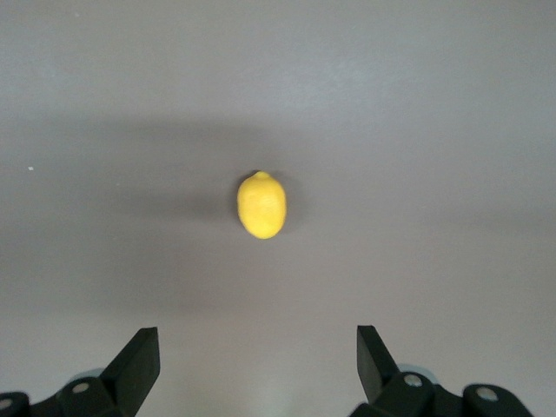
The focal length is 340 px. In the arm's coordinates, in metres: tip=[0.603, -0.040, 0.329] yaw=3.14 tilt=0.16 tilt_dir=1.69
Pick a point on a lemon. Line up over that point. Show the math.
Lemon: at (261, 195)
Spot straight below the gripper: (265, 198)
Error right in the image ≈ -0.004 m
Error up in the image ≈ 0.003 m
Image right, in the arm's axes = (cos(yaw), sin(yaw)) = (cos(3.14), sin(3.14)) = (-1.000, 0.002)
Image up, in the arm's axes = (-sin(yaw), cos(yaw)) = (-0.002, -1.000)
Move = error right * image right + error up * image up = -0.004 * (-1.000, 0.002) + 0.003 * (-0.002, -1.000) = (0.004, -0.003) m
New position = tip + move = (0.603, -0.040) + (0.004, -0.003) = (0.607, -0.043) m
Length of the move = sqrt(0.004^2 + (-0.003)^2) = 0.005 m
Lined up before moving (within 0.02 m)? 0.005 < 0.02, so yes
